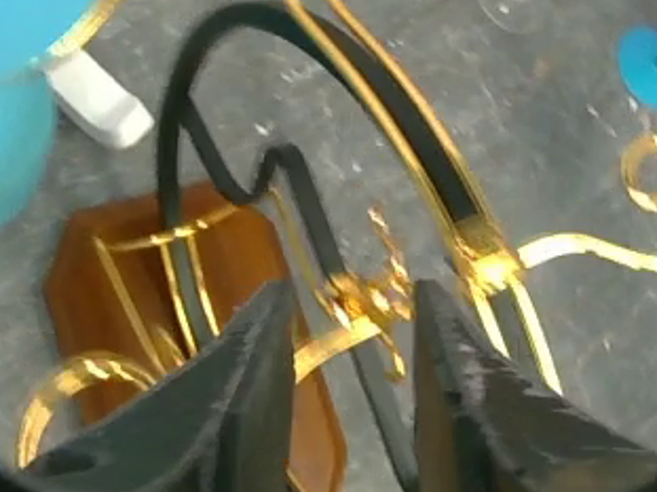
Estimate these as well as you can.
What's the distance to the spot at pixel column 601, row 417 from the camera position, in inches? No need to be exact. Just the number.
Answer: 23
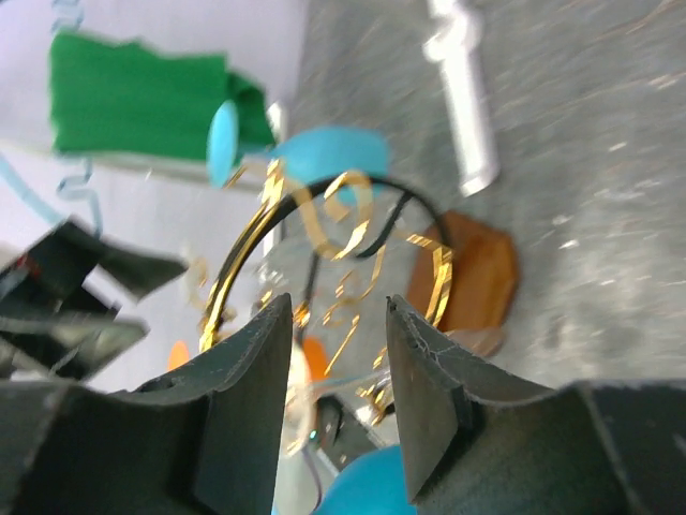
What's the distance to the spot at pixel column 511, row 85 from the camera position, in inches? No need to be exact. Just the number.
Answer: 17
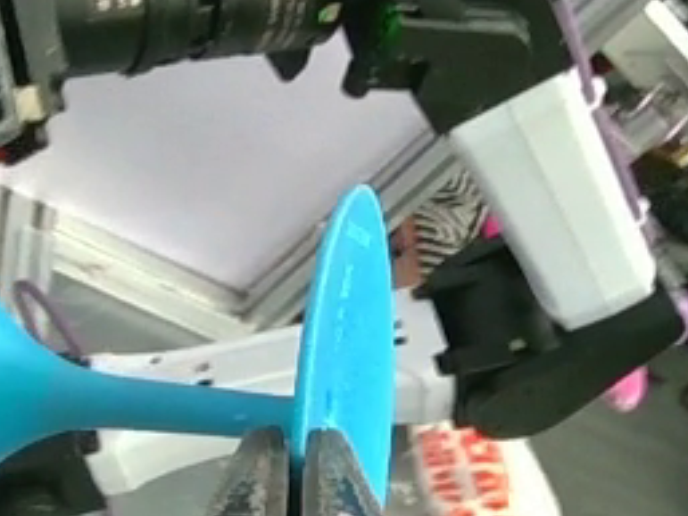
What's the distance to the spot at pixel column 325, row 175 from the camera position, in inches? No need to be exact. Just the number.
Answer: 34
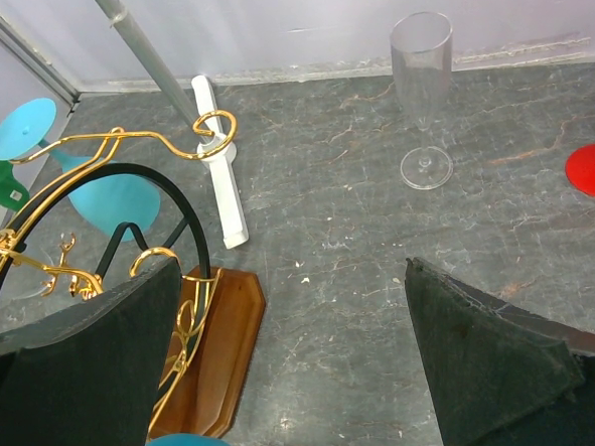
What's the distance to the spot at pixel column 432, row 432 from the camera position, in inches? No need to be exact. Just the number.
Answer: 15
